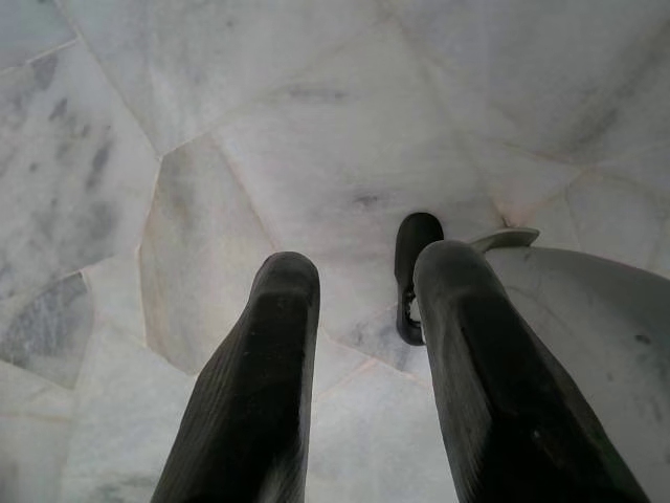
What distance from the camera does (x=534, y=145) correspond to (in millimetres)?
626

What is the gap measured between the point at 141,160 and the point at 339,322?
1.300ft

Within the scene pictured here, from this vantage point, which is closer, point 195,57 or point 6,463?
point 195,57

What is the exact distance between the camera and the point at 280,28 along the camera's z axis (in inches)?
24.73

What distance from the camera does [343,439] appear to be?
67.7 cm

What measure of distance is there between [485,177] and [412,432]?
41.1cm

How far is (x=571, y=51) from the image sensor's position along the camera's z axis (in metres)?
0.613

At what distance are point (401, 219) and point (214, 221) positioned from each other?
0.290 meters

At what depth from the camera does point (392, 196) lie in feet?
2.105

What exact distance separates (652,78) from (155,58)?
0.736 m

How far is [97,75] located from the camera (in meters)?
0.648

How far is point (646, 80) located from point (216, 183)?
2.147 ft

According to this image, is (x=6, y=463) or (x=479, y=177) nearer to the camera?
(x=479, y=177)

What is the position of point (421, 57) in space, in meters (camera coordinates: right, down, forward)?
(0.122, -0.281, 0.621)

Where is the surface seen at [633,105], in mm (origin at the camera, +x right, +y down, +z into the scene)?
(433, -210, 618)

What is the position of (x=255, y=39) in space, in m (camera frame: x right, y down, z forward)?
(-0.123, -0.313, 0.632)

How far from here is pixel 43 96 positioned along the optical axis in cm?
65.4

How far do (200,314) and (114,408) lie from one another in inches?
8.67

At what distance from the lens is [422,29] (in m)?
0.618

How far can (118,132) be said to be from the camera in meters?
0.655
